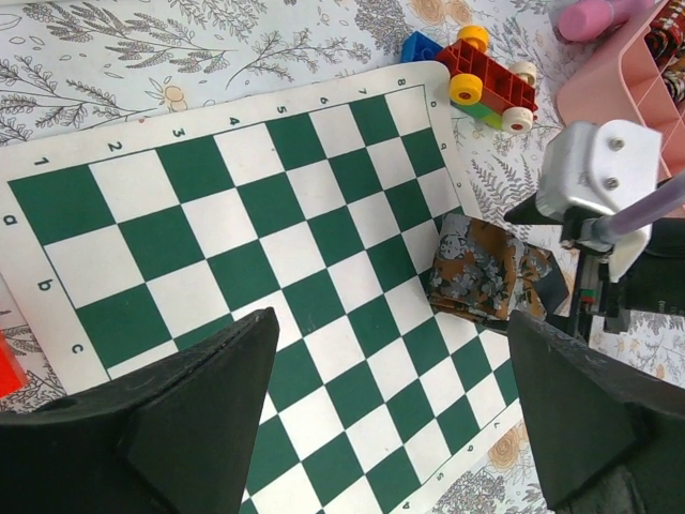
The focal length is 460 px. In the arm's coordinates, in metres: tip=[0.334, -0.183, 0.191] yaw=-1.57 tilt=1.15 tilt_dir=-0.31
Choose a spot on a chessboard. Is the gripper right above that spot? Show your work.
Chessboard: at (166, 224)
Going straight down, the gripper lands at: (236, 331)
Gap right in the image ~ -0.046 m
Gap up in the image ~ 0.063 m
Image right, in the arm's axes = (cos(yaw), sin(yaw)) = (cos(-1.57), sin(-1.57)) = (0.001, -1.000)
Image up, in the arm's axes = (-sin(yaw), cos(yaw)) = (1.000, 0.001)
Move = gap right * image right + gap up * image up = -0.046 * (0.001, -1.000) + 0.063 * (1.000, 0.001) = (0.063, 0.046) m
Target = tip + move = (0.334, -0.183) + (0.063, 0.046) = (0.397, -0.137) m
Length of the move = sqrt(0.063**2 + 0.046**2) = 0.078 m
Lined up (within 0.02 m)? 0.078 >= 0.02, so no
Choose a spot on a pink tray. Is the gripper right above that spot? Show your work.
Pink tray: at (613, 90)
Going straight down, the gripper lands at: (236, 331)
Gap right in the image ~ 0.330 m
Gap up in the image ~ 0.240 m
Image right, in the arm's axes = (cos(yaw), sin(yaw)) = (cos(-1.57), sin(-1.57)) = (0.001, -1.000)
Image up, in the arm's axes = (-sin(yaw), cos(yaw)) = (1.000, 0.001)
Move = gap right * image right + gap up * image up = 0.330 * (0.001, -1.000) + 0.240 * (1.000, 0.001) = (0.240, -0.330) m
Target = tip + move = (0.334, -0.183) + (0.240, -0.330) = (0.574, -0.513) m
Length of the move = sqrt(0.240**2 + (-0.330)**2) = 0.408 m
Lined up (within 0.02 m)? 0.408 >= 0.02, so no
